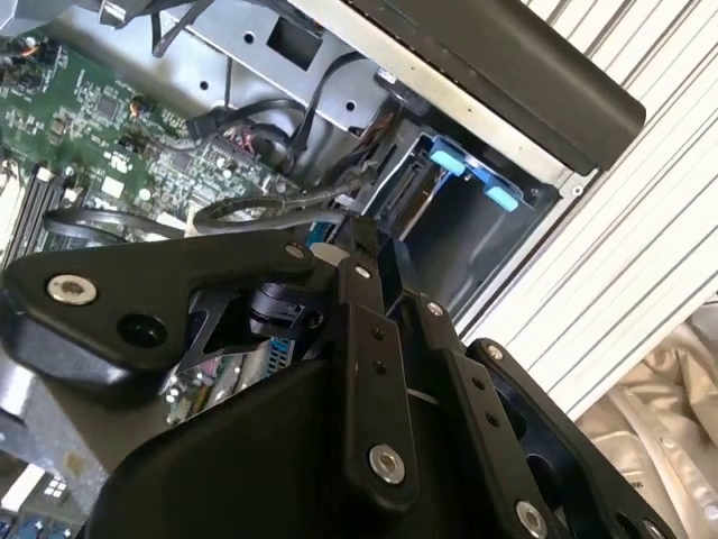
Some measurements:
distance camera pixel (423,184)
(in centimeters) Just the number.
20.7
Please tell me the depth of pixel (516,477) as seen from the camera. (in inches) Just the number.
2.8
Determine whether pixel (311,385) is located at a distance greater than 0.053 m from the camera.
Yes.
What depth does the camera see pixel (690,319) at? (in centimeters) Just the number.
82.4
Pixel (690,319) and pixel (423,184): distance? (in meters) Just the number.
0.866
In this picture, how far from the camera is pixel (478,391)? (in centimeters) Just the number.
8.9
